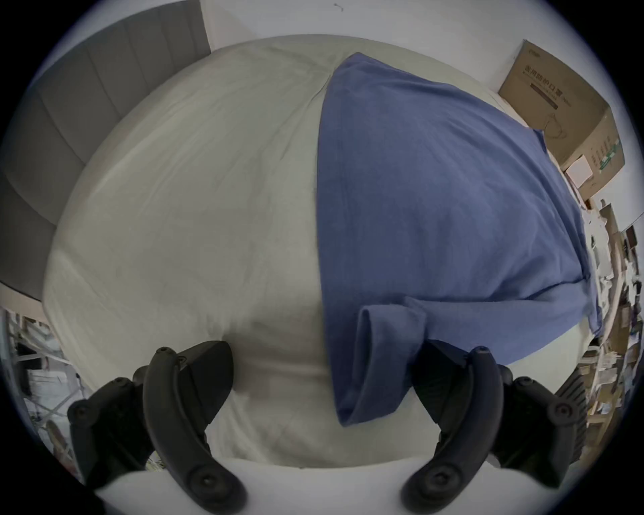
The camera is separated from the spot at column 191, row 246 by 10.0 centimetres.
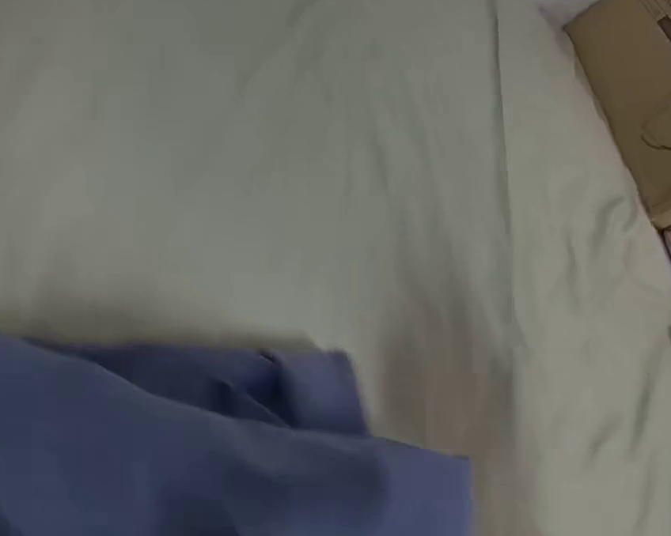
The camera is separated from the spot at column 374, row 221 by 26.8 centimetres.
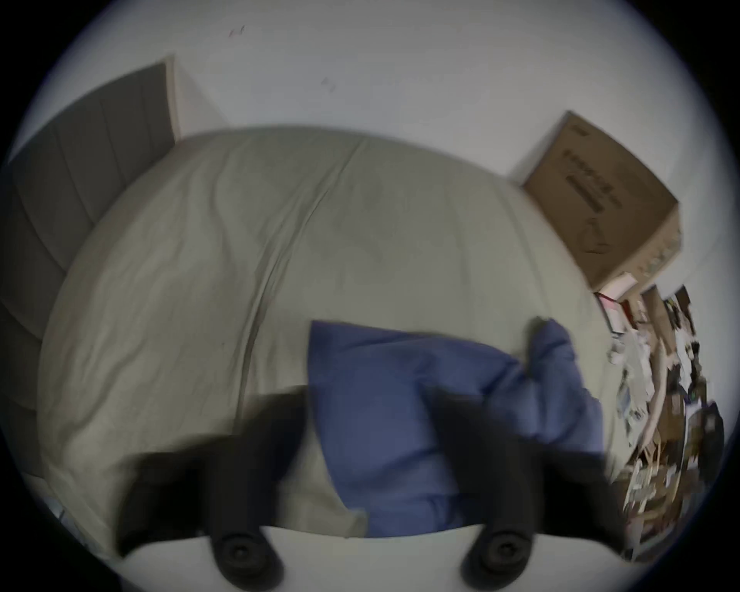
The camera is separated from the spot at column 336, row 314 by 23.5 centimetres.
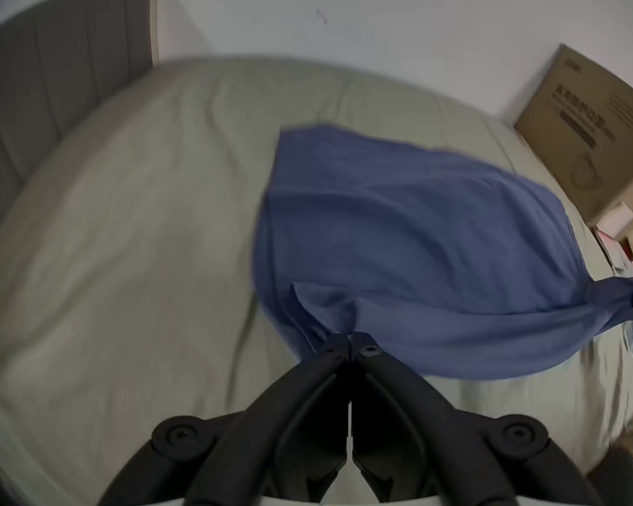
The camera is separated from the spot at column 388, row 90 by 52.9 centimetres.
